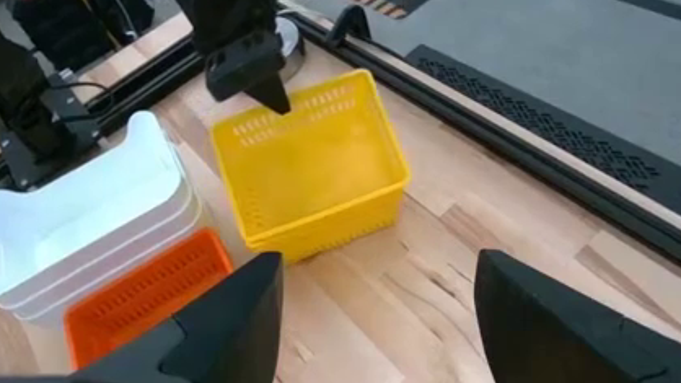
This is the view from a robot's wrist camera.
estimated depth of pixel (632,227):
46.8 cm.
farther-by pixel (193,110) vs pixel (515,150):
19.6 cm.
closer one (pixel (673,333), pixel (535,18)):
Pixel (673,333).
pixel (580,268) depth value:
46.5 cm.
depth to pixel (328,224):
48.6 cm.
